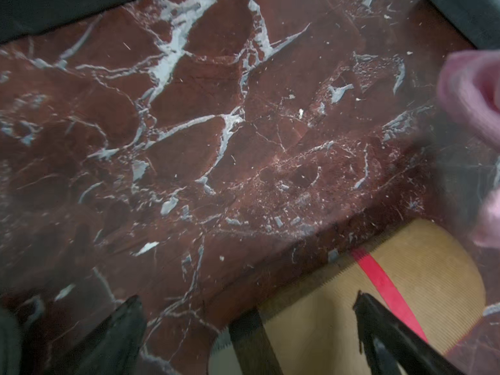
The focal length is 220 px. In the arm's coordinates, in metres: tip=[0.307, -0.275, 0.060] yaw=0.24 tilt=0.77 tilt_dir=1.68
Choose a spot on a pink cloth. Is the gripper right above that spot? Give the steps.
Pink cloth: pixel (498, 89)
Spot straight below the gripper: (241, 285)
Offset right in the image ≈ 0.141 m
Offset up in the image ≈ 0.101 m
Image right, in the arm's axes = (cos(yaw), sin(yaw)) = (cos(0.24), sin(0.24)) = (0.971, 0.238)
Image up, in the arm's axes = (-sin(yaw), cos(yaw)) = (-0.238, 0.971)
Move = offset right × image right + offset up × image up = 0.141 × (0.971, 0.238) + 0.101 × (-0.238, 0.971) = (0.113, 0.132) m
New position = tip + move = (0.307, -0.275) + (0.113, 0.132) = (0.420, -0.143) m
Distance to move = √(0.113² + 0.132²) = 0.174 m
Lined up (within 0.02 m)? 0.174 ≥ 0.02, so no
